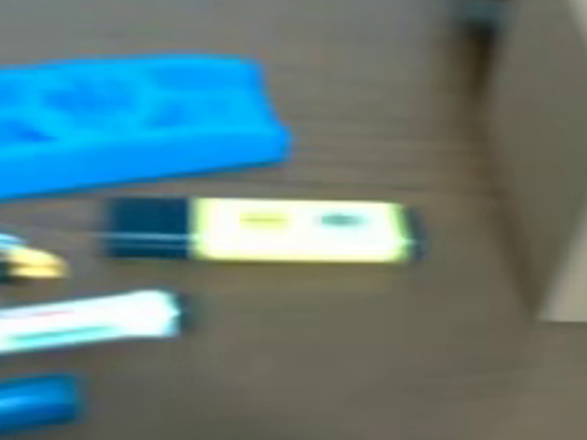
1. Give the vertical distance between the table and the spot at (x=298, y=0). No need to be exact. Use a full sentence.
Measured up from the table, the spot at (x=298, y=0) is at 0 mm.
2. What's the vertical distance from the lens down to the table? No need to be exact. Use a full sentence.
The camera is 231 mm above the table.
